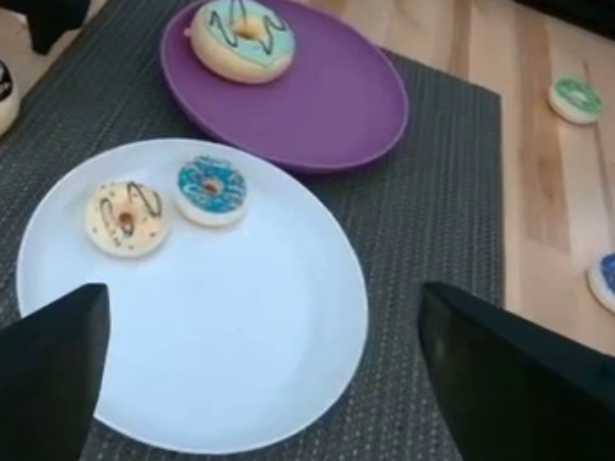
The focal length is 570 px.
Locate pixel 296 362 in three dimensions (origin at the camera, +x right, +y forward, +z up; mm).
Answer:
(-8, 323, -73)

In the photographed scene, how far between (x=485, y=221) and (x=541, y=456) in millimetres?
394

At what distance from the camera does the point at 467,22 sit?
638mm

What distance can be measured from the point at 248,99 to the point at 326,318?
0.611ft

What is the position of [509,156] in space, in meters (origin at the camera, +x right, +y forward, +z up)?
(0.169, 0.517, 0.064)

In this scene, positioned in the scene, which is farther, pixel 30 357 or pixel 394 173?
pixel 394 173

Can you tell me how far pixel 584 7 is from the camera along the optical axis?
70.8 centimetres

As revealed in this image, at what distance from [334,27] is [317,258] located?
0.807 feet

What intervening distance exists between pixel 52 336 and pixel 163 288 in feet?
0.82

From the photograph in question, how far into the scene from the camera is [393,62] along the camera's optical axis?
1.784 feet

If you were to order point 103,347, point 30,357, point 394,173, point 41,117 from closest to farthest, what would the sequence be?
point 30,357, point 103,347, point 41,117, point 394,173

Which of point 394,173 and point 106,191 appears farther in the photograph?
point 394,173

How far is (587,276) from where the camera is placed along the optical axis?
1.491 ft

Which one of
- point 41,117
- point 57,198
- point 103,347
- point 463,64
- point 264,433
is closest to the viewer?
point 103,347

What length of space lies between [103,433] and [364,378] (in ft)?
0.49

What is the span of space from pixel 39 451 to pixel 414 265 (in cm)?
35.0

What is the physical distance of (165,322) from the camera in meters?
0.31

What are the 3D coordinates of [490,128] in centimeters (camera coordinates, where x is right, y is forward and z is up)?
(15.8, 53.3, 9.1)

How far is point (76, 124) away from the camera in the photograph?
372 millimetres

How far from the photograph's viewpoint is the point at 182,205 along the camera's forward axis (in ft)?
1.13

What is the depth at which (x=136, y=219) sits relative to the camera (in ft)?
1.06

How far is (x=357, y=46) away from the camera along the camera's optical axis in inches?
19.84

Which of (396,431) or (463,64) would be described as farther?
(463,64)
